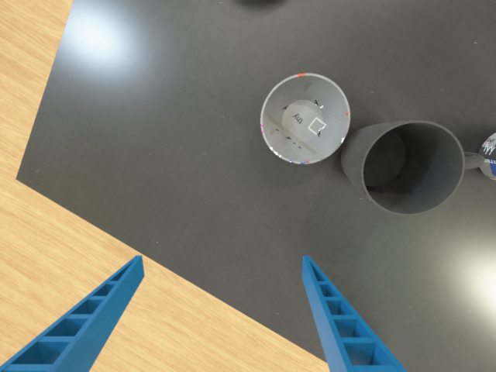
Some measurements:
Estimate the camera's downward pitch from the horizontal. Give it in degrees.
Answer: around 75°
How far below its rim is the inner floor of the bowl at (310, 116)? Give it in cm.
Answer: around 2.7 centimeters
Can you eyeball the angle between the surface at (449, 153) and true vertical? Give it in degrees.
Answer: around 0°
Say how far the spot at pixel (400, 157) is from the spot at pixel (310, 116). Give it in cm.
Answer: around 10.6 centimeters
